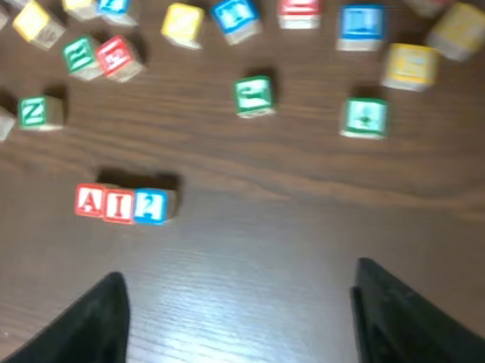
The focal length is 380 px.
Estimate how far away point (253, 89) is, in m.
0.335
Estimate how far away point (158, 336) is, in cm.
37.0
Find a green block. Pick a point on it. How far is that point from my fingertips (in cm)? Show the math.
Where the fingertips would meet: pixel (229, 297), depth ≈ 9.5 cm
Green block: pixel (253, 91), depth ≈ 33.5 cm
Forward = object depth - fingertip depth = 33.5 - 9.5 = 24.0 cm
Right of the fingertips ≈ 2.0 cm
Down from the fingertips ≈ -9.4 cm
Distance = √(forward² + right² + down²) = √(24.0² + 2.0² + (-9.4)²) = 25.9 cm
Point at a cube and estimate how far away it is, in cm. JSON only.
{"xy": [463, 30], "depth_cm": 30.6}
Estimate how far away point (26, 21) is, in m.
0.380
